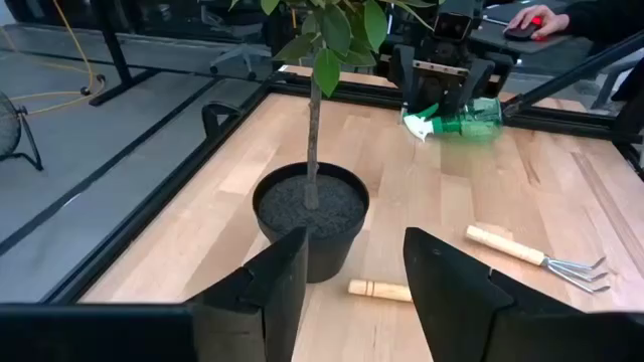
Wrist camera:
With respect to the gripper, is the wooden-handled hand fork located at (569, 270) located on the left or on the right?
Right

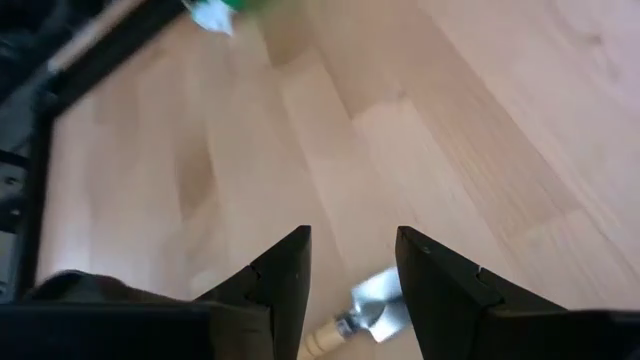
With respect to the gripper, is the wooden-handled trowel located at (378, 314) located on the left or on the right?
Right

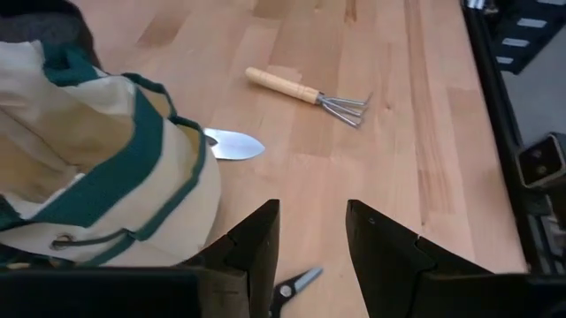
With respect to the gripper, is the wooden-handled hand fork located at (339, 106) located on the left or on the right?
Right

